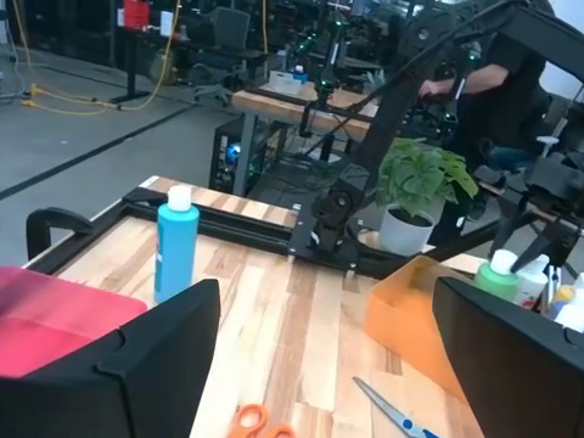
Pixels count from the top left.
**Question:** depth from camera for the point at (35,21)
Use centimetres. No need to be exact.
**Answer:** Somewhere near 462 cm.

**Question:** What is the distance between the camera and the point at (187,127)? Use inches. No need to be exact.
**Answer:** The depth is 157 in.

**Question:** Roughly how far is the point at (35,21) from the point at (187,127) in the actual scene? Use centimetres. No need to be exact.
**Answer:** ~246 cm

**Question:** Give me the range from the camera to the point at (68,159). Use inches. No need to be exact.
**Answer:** 110 in.

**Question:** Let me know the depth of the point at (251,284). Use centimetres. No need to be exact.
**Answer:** Depth: 62 cm.

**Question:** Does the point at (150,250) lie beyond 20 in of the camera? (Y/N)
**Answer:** Y.

